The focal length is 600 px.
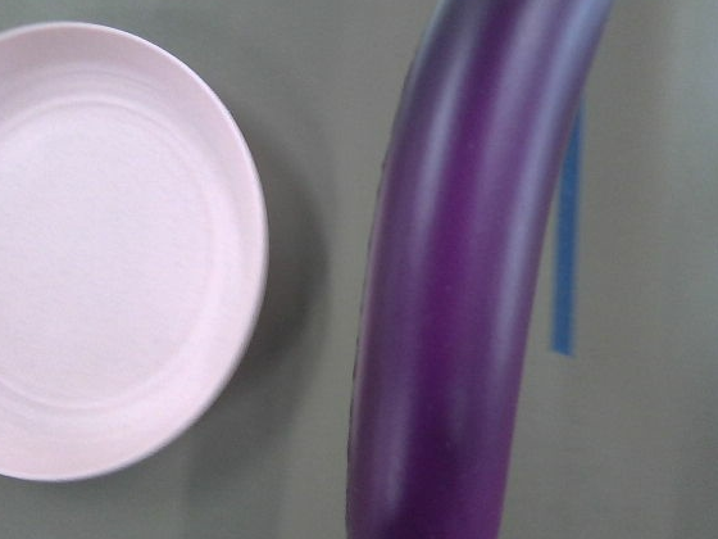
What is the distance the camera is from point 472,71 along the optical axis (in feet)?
0.287

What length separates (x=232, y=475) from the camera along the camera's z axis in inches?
11.89

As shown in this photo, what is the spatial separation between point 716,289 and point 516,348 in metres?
0.227

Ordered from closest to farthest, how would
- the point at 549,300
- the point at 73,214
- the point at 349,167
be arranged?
the point at 549,300 < the point at 349,167 < the point at 73,214

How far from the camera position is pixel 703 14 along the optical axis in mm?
289

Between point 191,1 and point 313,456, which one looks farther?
point 191,1

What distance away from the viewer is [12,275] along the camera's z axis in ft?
1.086

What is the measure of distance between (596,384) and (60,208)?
294 mm

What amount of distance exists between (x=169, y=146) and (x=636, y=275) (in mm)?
248

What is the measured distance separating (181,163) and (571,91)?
0.265 metres

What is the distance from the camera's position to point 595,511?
27.3cm

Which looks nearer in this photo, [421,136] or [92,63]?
[421,136]

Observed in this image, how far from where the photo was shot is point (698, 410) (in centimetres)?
27.1

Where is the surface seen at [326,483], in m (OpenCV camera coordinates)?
(-0.016, 0.106, 0.294)

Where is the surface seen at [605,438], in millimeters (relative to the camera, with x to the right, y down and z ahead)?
(116, 79, 276)

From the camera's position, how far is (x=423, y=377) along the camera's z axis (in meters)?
0.093

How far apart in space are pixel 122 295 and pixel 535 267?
0.272 meters

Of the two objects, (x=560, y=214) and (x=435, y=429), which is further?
(x=560, y=214)

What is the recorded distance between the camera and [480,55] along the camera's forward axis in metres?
0.087

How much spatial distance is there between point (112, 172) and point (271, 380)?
5.65 inches

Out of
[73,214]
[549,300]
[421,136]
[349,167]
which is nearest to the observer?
[421,136]

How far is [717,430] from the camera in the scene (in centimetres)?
26.8

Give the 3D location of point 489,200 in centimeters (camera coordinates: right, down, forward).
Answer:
(1.9, -1.0, 8.9)
